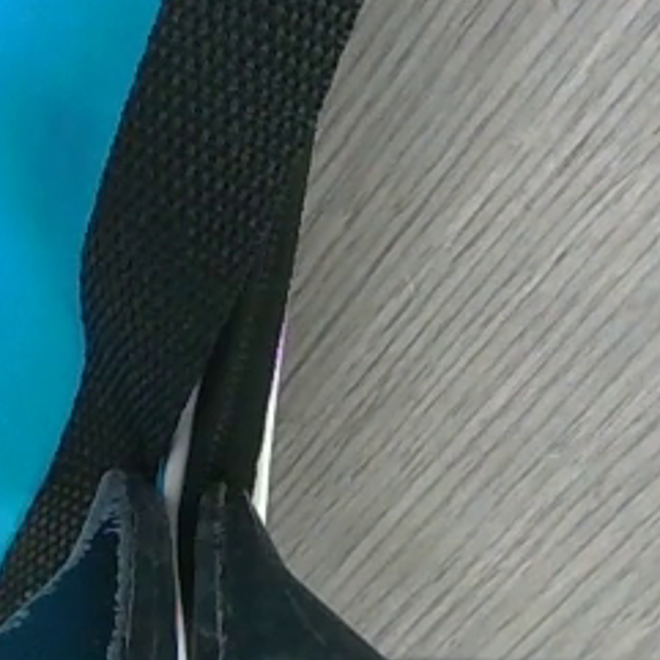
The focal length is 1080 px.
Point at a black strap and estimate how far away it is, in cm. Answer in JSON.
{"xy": [187, 253], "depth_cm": 13.9}
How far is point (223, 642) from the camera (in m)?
0.09
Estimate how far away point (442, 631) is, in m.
0.17
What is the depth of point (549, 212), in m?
0.14
